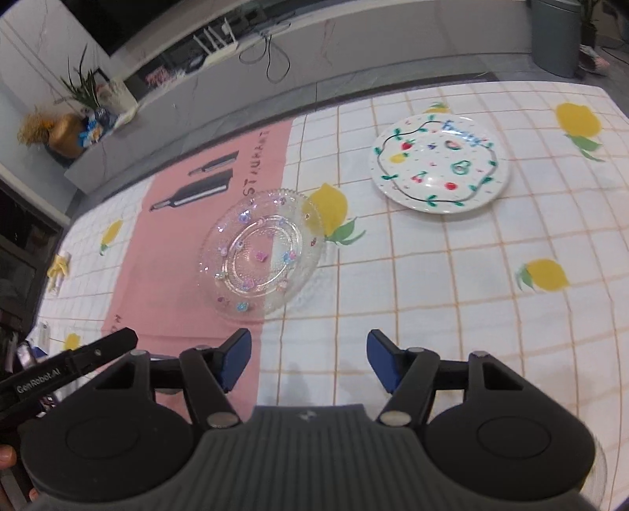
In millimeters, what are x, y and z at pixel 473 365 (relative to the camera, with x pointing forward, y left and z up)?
(76, -49, -30)

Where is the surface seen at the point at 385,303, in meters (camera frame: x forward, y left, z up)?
(0.226, -0.059, -0.029)

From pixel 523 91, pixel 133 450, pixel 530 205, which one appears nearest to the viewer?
pixel 133 450

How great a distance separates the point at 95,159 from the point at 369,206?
207.9cm

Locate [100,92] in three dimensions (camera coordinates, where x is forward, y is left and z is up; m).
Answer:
(1.242, 1.311, 1.080)

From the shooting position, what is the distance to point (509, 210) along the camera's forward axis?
21.4cm

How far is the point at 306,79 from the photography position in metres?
1.14

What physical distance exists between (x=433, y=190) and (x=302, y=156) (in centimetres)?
16.5

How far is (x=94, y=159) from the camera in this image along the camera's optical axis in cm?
151.4

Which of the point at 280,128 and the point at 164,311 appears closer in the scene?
the point at 164,311

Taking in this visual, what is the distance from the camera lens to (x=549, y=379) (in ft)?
0.48

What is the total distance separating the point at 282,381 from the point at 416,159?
0.796 ft

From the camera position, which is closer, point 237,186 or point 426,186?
point 426,186

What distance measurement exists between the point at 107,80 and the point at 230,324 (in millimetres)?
1940

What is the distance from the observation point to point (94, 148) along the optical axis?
1.43 m

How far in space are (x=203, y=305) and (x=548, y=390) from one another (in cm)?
32.4

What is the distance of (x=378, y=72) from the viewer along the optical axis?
104.5 centimetres

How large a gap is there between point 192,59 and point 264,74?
1.541 ft

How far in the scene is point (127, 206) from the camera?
1.575 ft

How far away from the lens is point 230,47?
1.06m

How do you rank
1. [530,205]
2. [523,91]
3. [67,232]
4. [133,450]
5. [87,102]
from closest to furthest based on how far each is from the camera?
[133,450] → [530,205] → [523,91] → [87,102] → [67,232]

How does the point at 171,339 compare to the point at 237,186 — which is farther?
the point at 237,186

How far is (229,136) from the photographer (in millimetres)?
1205
